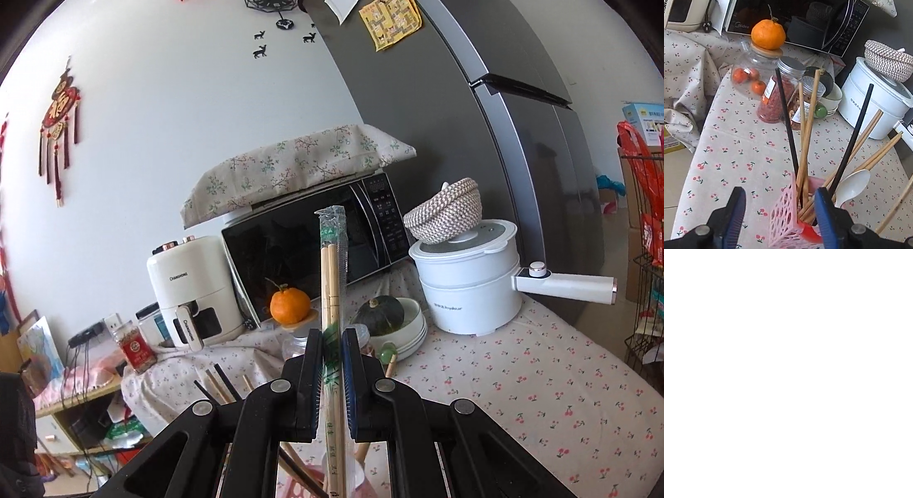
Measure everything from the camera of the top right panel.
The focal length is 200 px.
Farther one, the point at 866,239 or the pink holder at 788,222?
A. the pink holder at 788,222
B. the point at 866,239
A.
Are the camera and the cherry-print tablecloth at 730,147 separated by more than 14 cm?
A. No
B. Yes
B.
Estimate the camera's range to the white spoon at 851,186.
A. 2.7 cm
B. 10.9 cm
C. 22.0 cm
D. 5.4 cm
C.
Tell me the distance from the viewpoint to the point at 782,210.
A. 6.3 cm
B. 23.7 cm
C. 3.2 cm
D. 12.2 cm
B.
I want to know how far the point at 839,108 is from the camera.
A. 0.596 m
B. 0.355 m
A.
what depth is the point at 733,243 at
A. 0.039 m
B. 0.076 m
B.
